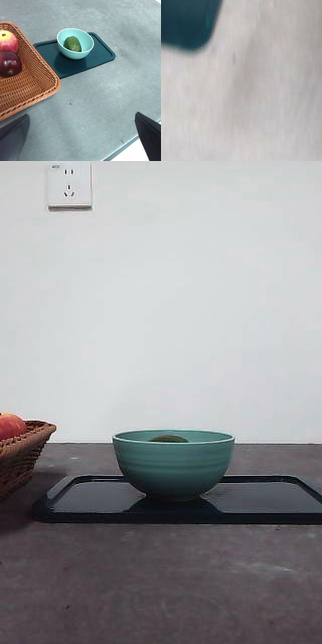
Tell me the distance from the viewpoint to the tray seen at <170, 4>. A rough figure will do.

316 millimetres

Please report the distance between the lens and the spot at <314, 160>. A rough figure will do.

313 millimetres

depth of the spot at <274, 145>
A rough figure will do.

310 millimetres

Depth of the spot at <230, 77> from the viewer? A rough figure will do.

316 millimetres

